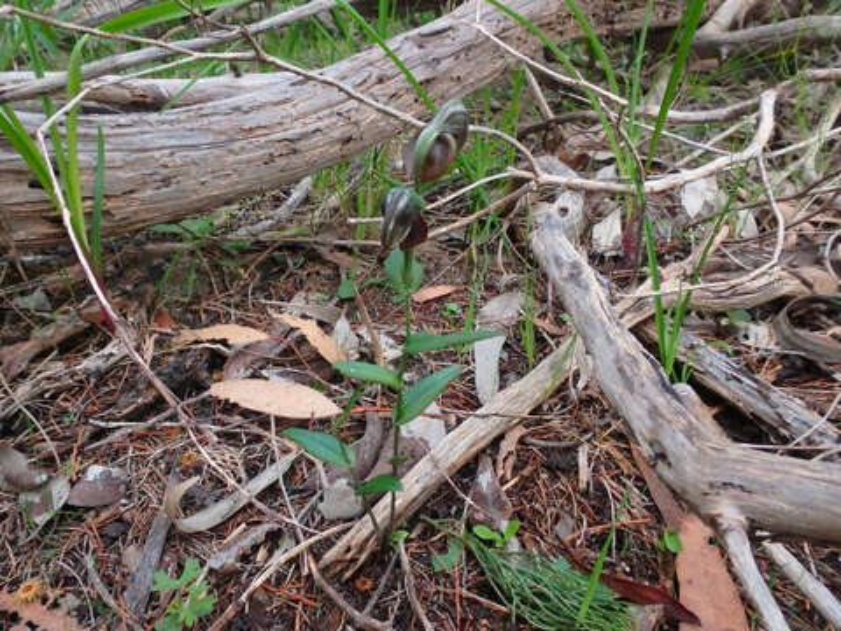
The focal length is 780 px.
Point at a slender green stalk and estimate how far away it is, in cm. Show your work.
Location: (400, 370)
Endpoints: (389, 531), (410, 248)
Size in pixels = √((410 − 389)² + (531 − 248)²) = 284 px
Real size ≈ 12.0 cm
Depth = focal length × real size / size in pixels = 780 × 12.0 / 284 = 33.0 cm
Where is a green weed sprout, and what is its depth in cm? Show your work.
Location: (403, 288)
Endpoints: (375, 530), (449, 102)
Size in pixels = √((449 − 375)² + (530 − 102)²) = 434 px
Real size ≈ 18.8 cm
Depth = focal length × real size / size in pixels = 780 × 18.8 / 434 = 33.8 cm
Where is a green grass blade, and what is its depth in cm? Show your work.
Location: (74, 148)
Endpoints: (74, 46), (86, 253)
Size in pixels = √((86 − 74)² + (253 − 46)²) = 207 px
Real size ≈ 12.1 cm
Depth = focal length × real size / size in pixels = 780 × 12.1 / 207 = 45.6 cm
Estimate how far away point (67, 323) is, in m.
0.517
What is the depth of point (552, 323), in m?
0.527
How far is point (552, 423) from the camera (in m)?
0.460
